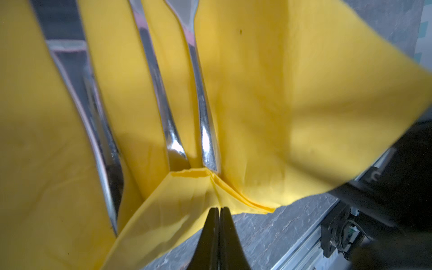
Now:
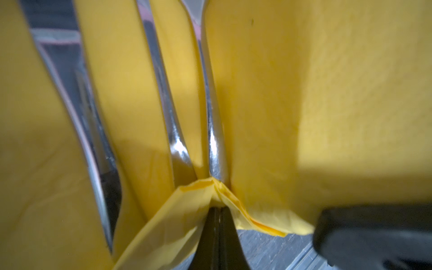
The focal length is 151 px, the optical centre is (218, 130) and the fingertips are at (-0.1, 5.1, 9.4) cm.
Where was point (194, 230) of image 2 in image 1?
[189, 215]
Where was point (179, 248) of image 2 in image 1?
[175, 230]
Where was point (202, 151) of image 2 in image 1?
[196, 143]
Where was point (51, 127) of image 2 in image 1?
[64, 123]
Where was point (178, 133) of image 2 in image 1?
[172, 127]
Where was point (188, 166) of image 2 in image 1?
[184, 159]
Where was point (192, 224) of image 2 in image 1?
[187, 211]
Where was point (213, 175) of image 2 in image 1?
[206, 165]
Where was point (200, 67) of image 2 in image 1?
[191, 66]
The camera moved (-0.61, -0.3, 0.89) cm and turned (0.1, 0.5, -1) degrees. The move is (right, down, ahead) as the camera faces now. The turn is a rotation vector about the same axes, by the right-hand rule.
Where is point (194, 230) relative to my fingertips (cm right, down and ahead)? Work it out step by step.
In image 1: (189, 215)
Lens distortion: small
Without the rotation = (189, 215) rotated by (-0.1, -0.5, 1) degrees = (186, 215)
Parallax in y = 215 - 230 = -15 px
Pixels from centre = 215 - 130 = 85 px
Depth = (focal length * move down - pixels from centre * move ahead) / parallax = (151 * (-0.3) - 85 * 0.89) / (-15) = (-45.3 - 75.65) / (-15) = -120.95 / (-15) = 8.1 cm
Right of the camera ~ -1.3 cm
Down from the camera ~ 5.0 cm
From the fingertips = (right, down, depth) - fingertips = (-1.3, 5.0, 8.1) - (-0.1, 5.1, 9.4) = (-1.2, -0.1, -1.3) cm
If I closed now, would that point be between the fingertips? yes
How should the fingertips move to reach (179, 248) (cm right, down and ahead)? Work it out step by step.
In image 1: (175, 230)
Lens distortion: small
Without the rotation = (175, 230) rotated by (-0.1, -0.5, 1) degrees = (172, 230)
Parallax in y = 230 - 248 = -18 px
Pixels from centre = 230 - 130 = 100 px
Depth = (focal length * move down - pixels from centre * move ahead) / parallax = (151 * (-0.3) - 100 * 0.89) / (-18) = (-45.3 - 89) / (-18) = -134.3 / (-18) = 7.5 cm
Right of the camera ~ -1.9 cm
Down from the camera ~ 5.4 cm
From the fingertips = (right, down, depth) - fingertips = (-1.9, 5.4, 7.5) - (-0.1, 5.1, 9.4) = (-1.8, 0.3, -1.9) cm
If I closed now, would that point be between the fingertips? yes
